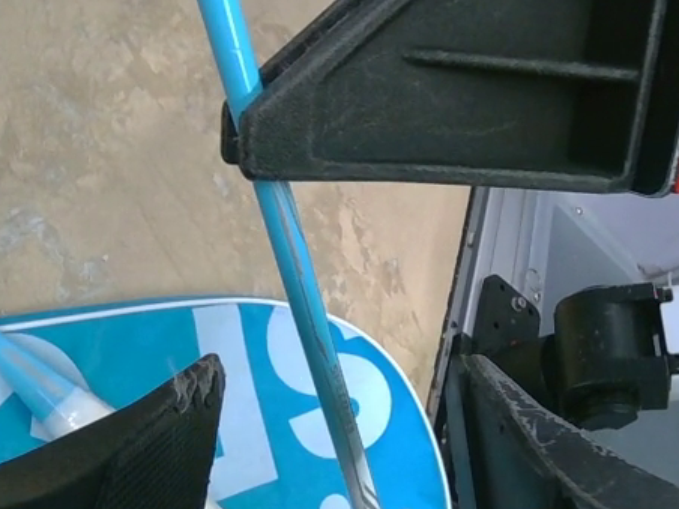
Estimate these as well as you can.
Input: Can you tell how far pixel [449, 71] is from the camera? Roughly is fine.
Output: 12 cm
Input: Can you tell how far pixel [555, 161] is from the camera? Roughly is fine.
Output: 14 cm
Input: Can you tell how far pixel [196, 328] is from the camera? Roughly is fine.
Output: 36 cm
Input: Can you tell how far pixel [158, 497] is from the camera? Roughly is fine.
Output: 10 cm
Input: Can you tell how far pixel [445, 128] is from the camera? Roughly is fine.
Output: 13 cm
